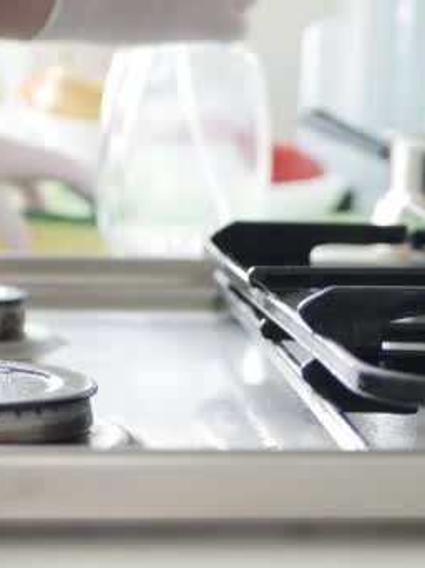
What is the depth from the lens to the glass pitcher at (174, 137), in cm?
198.0
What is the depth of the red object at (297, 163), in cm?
224.2
